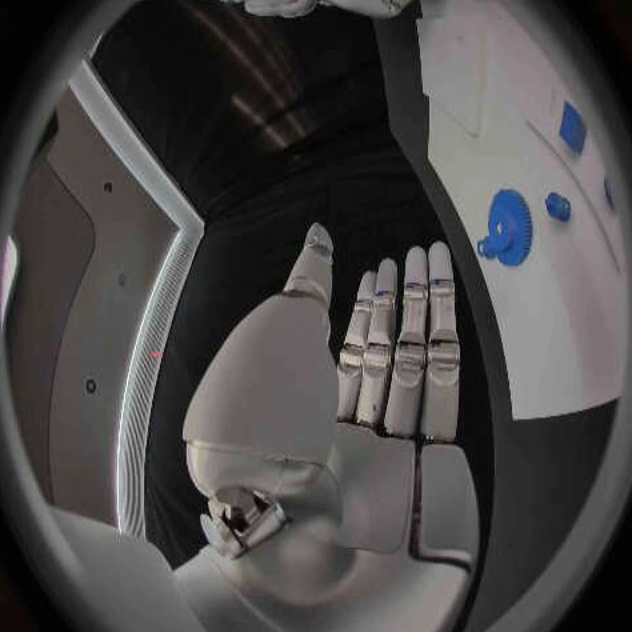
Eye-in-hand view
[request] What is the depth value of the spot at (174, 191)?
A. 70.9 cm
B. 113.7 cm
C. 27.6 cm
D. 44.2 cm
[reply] B
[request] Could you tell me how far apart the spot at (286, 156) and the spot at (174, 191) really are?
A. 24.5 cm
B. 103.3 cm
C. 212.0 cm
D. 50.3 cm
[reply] B
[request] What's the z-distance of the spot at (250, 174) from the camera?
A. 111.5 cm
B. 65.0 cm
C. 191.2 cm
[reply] A
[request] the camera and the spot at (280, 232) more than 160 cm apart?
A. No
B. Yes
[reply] A
